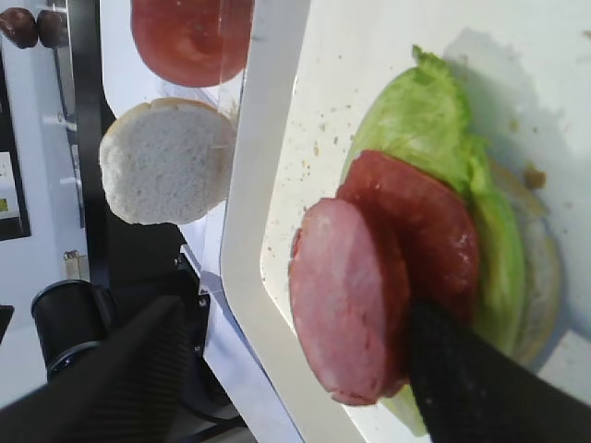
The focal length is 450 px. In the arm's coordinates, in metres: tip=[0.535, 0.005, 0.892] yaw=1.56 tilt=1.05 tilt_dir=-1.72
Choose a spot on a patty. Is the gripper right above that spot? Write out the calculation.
Patty: pixel (345, 294)
Where the gripper would land: (328, 291)
Gap right in the picture ~ 0.007 m
Gap up in the picture ~ 0.001 m
Picture right, in the arm's axes = (cos(yaw), sin(yaw)) = (cos(1.56), sin(1.56)) = (0.011, 1.000)
Picture up, in the arm's axes = (-sin(yaw), cos(yaw)) = (-1.000, 0.011)
Move = gap right * picture right + gap up * picture up = 0.007 * (0.011, 1.000) + 0.001 * (-1.000, 0.011) = (-0.001, 0.007) m
Target = tip + move = (0.535, 0.005) + (-0.001, 0.007) = (0.534, 0.012) m
Length of the move = sqrt((-0.001)**2 + 0.007**2) = 0.007 m
Lined up (within 0.02 m)? 0.007 < 0.02, so yes
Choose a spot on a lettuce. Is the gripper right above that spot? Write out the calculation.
Lettuce: pixel (435, 120)
Where the gripper would land: (328, 291)
Gap right in the picture ~ 0.000 m
Gap up in the picture ~ 0.047 m
Picture right, in the arm's axes = (cos(yaw), sin(yaw)) = (cos(1.56), sin(1.56)) = (0.011, 1.000)
Picture up, in the arm's axes = (-sin(yaw), cos(yaw)) = (-1.000, 0.011)
Move = gap right * picture right + gap up * picture up = 0.000 * (0.011, 1.000) + 0.047 * (-1.000, 0.011) = (-0.047, 0.001) m
Target = tip + move = (0.535, 0.005) + (-0.047, 0.001) = (0.488, 0.006) m
Length of the move = sqrt((-0.047)**2 + 0.001**2) = 0.047 m
Lined up (within 0.02 m)? 0.047 >= 0.02, so no
